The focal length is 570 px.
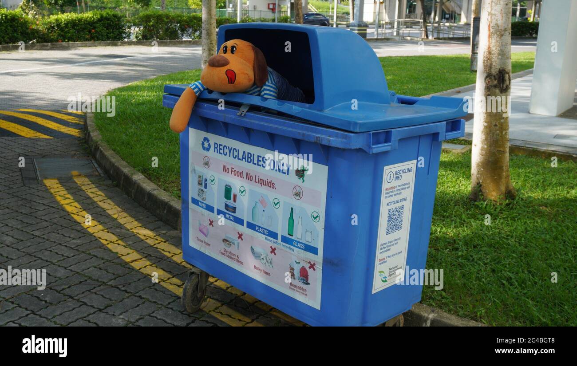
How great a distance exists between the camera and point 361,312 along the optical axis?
3.03 m

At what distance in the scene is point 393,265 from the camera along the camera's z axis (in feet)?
10.3

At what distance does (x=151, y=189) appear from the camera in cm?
573

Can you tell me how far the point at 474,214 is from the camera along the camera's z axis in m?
5.14

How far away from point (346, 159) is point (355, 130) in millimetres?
169

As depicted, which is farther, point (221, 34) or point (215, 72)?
point (221, 34)

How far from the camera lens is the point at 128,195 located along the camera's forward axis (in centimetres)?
611

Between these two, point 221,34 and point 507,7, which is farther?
point 507,7

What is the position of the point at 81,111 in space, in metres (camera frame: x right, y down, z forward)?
(-3.82, -1.32, 10.52)

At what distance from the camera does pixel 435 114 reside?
3.08 m

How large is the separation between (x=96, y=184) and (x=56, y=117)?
13.4ft

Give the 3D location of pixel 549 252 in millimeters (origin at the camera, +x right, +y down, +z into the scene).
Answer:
(1971, 527, 4309)

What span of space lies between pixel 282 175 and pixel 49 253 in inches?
98.6

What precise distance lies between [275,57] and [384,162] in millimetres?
1481

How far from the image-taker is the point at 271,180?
3160 millimetres

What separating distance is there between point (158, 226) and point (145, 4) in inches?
1577

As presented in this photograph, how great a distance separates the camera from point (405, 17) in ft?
191

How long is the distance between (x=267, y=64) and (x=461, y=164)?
11.5 ft

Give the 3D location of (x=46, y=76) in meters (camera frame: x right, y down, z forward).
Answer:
(-6.03, -2.65, 14.20)

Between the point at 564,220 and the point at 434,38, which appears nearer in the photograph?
the point at 564,220

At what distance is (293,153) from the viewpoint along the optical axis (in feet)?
9.96
